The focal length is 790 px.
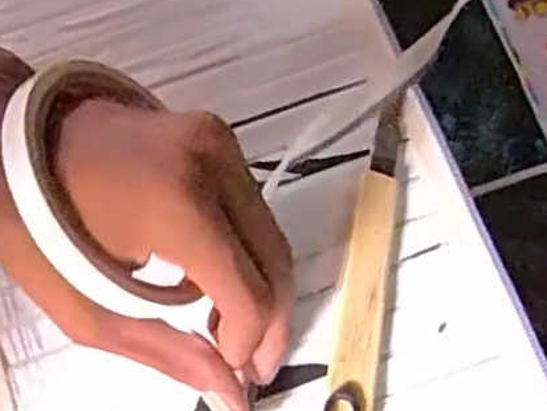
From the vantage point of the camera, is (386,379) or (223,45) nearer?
(386,379)

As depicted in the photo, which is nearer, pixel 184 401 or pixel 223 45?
pixel 184 401

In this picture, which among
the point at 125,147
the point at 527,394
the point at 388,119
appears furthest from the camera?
the point at 388,119

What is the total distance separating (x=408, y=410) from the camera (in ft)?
0.963

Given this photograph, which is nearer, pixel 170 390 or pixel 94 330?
pixel 94 330

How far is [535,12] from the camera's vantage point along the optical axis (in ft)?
1.617

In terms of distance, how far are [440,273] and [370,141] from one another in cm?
6.2

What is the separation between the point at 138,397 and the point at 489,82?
0.300 meters

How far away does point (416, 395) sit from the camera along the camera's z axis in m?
0.294

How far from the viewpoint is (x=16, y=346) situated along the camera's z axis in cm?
31.2

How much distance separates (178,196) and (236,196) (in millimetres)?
18

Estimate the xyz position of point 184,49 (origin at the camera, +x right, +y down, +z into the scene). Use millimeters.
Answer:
(-38, -67, 350)

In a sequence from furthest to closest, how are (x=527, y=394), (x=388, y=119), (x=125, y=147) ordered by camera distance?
1. (x=388, y=119)
2. (x=527, y=394)
3. (x=125, y=147)

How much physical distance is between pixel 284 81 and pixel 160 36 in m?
0.059

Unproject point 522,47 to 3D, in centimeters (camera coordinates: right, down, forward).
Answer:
(15.5, -9.9, 48.8)

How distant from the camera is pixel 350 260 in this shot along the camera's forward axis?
0.309m

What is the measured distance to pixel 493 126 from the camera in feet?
1.578

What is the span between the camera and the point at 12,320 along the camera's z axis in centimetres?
31.5

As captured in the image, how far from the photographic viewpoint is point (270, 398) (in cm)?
29.8

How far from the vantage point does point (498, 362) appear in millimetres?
293

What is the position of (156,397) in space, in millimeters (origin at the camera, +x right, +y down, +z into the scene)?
(-44, 73, 302)

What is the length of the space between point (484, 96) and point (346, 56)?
0.183m

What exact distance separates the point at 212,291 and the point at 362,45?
0.463 ft
